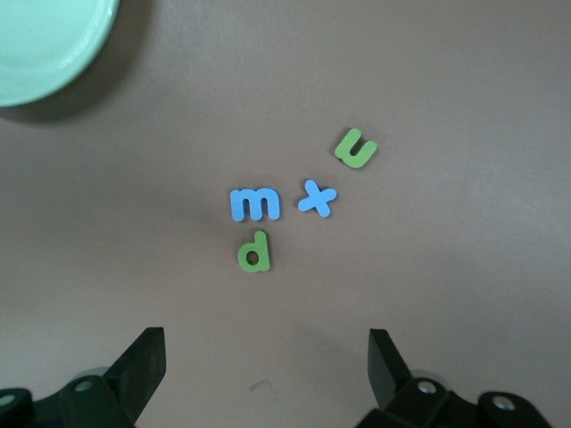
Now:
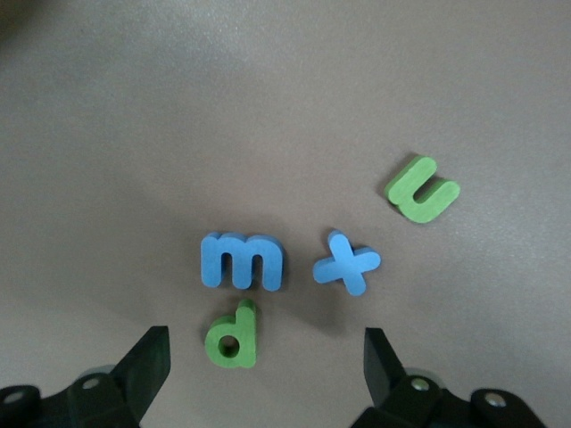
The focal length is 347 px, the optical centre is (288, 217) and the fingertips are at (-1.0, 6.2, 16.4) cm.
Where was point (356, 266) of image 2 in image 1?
[322, 198]
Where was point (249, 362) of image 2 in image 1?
[265, 267]
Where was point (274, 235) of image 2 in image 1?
[272, 186]
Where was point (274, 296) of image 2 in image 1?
[276, 222]
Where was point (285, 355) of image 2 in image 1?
[288, 260]
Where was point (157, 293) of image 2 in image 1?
[206, 230]
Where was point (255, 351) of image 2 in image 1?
[269, 259]
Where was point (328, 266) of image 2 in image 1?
[306, 200]
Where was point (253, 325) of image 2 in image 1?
[266, 242]
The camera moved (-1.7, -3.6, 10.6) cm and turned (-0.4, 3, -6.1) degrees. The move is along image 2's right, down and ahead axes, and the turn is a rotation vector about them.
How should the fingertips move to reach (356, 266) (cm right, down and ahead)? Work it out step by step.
Same point in image 1: (322, 198)
Lens distortion: small
Corrected for the turn = (322, 198) rotated by (0.4, -3, 6.1) degrees = (306, 198)
Parallax in y = 198 - 266 = -68 px
Pixels from centre = 198 - 217 = -19 px
Depth = (focal length * move down - pixels from centre * move ahead) / parallax = (347 * (-3.6) - (-19) * 10.6) / (-68) = (-1249.2 - (-201.4)) / (-68) = -1047.8 / (-68) = 15.4 cm
Right of the camera = (x - centre x) * depth / focal length = (356 - 288) * 15.4 / 347 = 3.0 cm
Down from the camera = (y - centre y) * depth / focal length = (266 - 217) * 15.4 / 347 = 2.2 cm
From the fingertips = (right, down, depth) - fingertips = (3.0, 2.2, 15.4) - (-1.0, 6.2, 16.4) = (4.0, -4.0, -1.0) cm
Between the fingers? no
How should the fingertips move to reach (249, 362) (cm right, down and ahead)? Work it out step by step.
Same point in image 1: (265, 267)
Lens distortion: small
Corrected for the turn = (265, 267) rotated by (0.4, -3, 6.1) degrees = (242, 261)
Parallax in y = 261 - 362 = -101 px
Pixels from centre = 261 - 217 = 44 px
Depth = (focal length * move down - pixels from centre * move ahead) / parallax = (347 * (-3.6) - 44 * 10.6) / (-101) = (-1249.2 - 466.4) / (-101) = -1715.6 / (-101) = 17.0 cm
Right of the camera = (x - centre x) * depth / focal length = (249 - 288) * 17.0 / 347 = -1.9 cm
Down from the camera = (y - centre y) * depth / focal length = (362 - 217) * 17.0 / 347 = 7.1 cm
From the fingertips = (right, down, depth) - fingertips = (-1.9, 7.1, 17.0) - (-1.0, 6.2, 16.4) = (-0.9, 0.9, 0.6) cm
Between the fingers? yes
